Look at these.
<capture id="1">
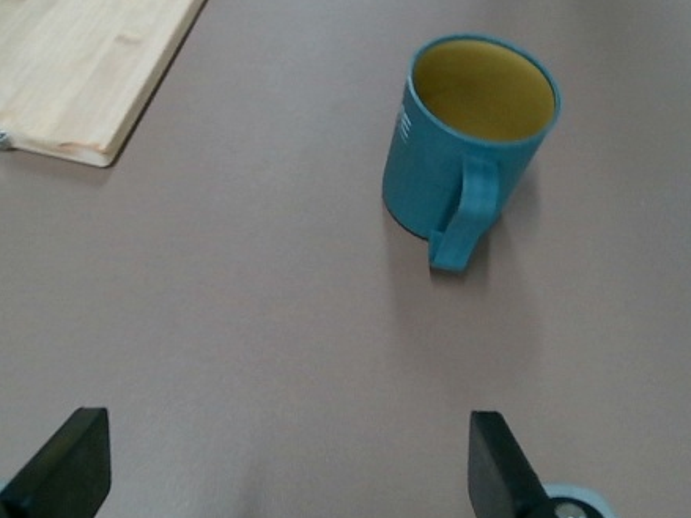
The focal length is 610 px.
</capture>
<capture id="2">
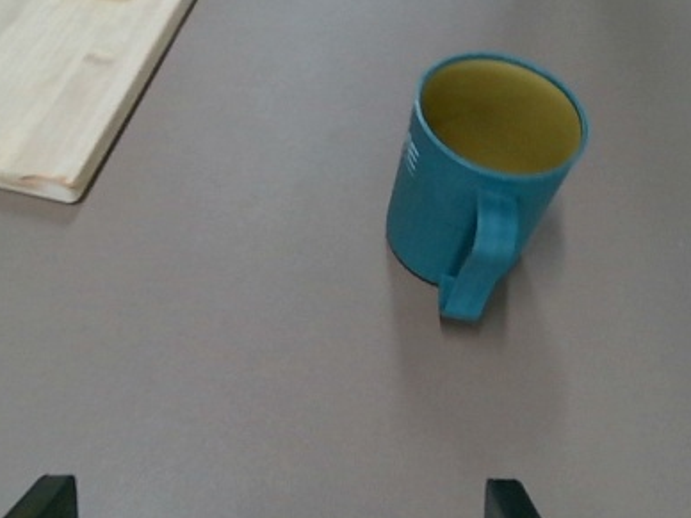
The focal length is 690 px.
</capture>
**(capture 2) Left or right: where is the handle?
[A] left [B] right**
B

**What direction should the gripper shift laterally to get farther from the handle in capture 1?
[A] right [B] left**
B

